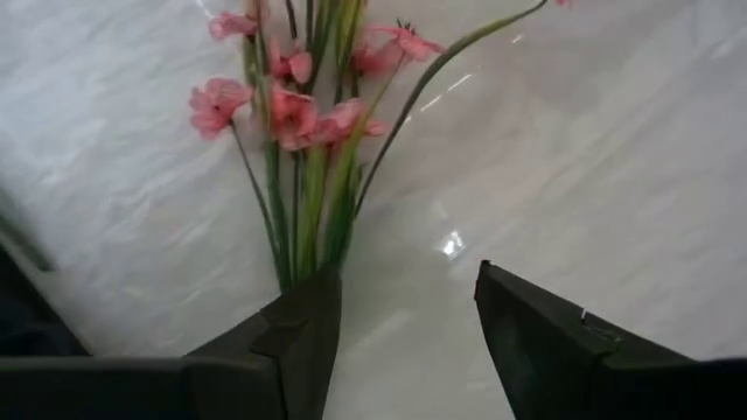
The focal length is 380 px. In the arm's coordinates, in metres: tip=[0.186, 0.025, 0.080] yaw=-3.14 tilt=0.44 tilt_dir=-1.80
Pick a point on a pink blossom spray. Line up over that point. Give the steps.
Pink blossom spray: at (293, 130)
Spot straight below the gripper: (376, 263)
Error right in the picture: about -0.045 m
Error up in the picture: about 0.069 m
Picture right, in the arm's axes = (cos(yaw), sin(yaw)) = (cos(-3.14), sin(-3.14)) = (-1.000, -0.002)
Picture up, in the arm's axes = (-sin(yaw), cos(yaw)) = (0.002, -1.000)
Move = error right * picture right + error up * picture up = -0.045 * (-1.000, -0.002) + 0.069 * (0.002, -1.000) = (0.045, -0.069) m
New position = tip + move = (0.186, 0.025) + (0.045, -0.069) = (0.231, -0.044) m
Length of the move = sqrt(0.045^2 + (-0.069)^2) = 0.082 m
Already lined up (within 0.02 m)? 0.082 >= 0.02, so no
